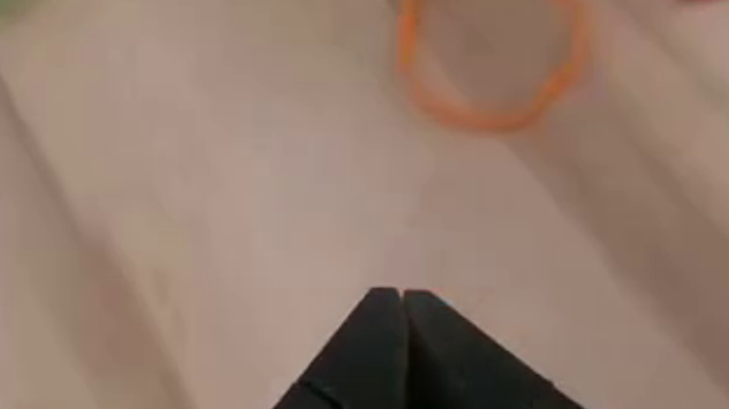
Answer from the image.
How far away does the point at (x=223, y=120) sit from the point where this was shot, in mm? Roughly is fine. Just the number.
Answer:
223
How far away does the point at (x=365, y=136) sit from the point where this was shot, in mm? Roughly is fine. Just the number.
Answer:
213
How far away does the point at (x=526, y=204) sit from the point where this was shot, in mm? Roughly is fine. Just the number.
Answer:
199
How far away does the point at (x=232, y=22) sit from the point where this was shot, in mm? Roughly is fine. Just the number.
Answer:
231
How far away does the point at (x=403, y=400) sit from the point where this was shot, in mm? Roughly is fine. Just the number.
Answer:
73
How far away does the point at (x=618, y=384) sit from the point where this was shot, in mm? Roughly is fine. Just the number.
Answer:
183
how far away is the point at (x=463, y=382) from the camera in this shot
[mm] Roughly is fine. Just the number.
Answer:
76
